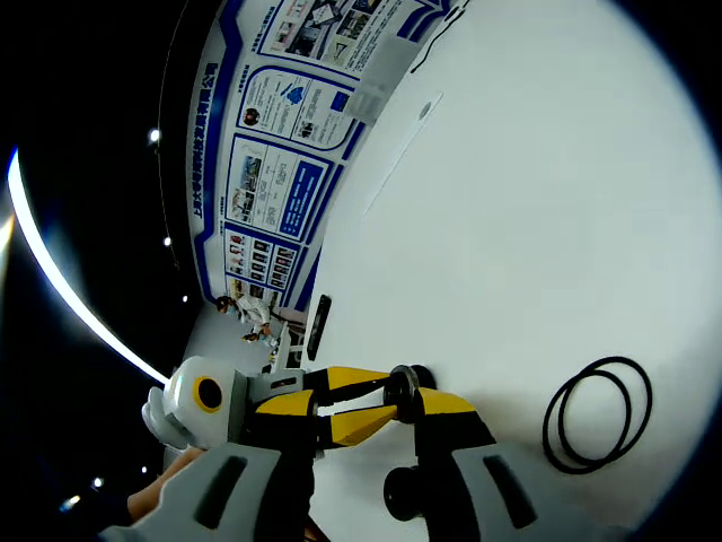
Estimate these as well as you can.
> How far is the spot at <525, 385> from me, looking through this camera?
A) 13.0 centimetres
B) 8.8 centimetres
B)
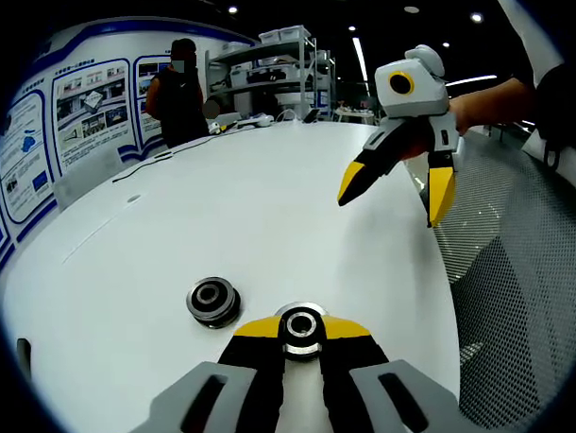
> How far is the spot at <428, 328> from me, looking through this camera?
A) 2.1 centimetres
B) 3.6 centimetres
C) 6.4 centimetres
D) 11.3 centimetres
D)
